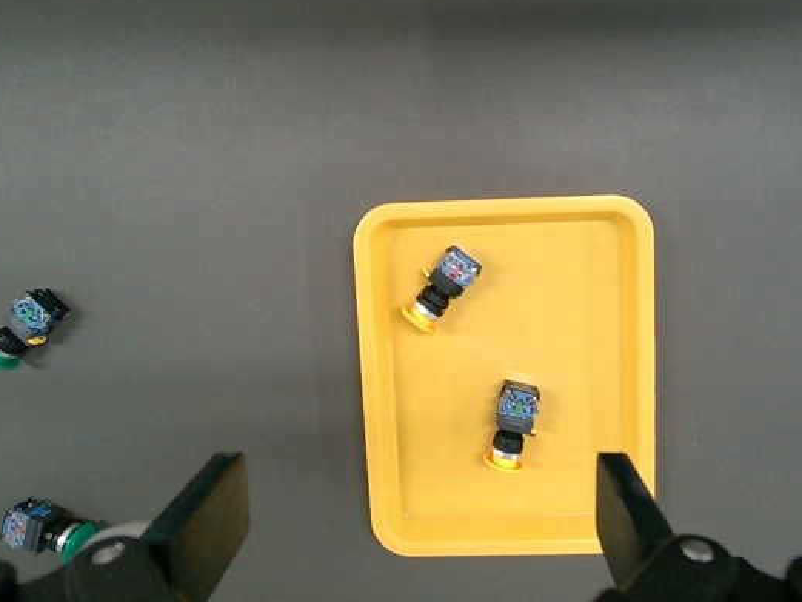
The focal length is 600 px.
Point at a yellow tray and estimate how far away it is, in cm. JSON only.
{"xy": [556, 308], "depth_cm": 55.6}
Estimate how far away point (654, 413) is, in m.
0.566
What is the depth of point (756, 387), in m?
0.559
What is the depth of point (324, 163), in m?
0.554
